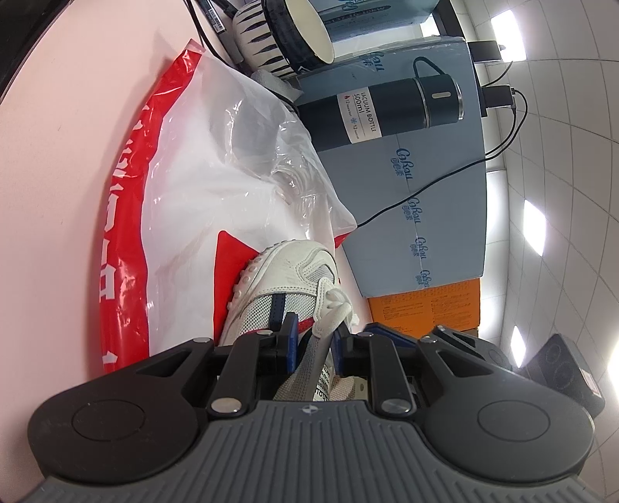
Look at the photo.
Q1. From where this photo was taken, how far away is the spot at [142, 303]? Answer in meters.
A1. Approx. 0.105 m

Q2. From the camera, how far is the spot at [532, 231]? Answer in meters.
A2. Approx. 3.017 m

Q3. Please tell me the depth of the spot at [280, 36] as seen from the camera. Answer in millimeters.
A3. Approx. 232 mm

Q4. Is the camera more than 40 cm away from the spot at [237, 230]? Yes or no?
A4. No

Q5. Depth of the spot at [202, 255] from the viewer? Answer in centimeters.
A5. Approx. 16.9 cm

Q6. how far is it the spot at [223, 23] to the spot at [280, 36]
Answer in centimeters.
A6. Approx. 7.1 cm

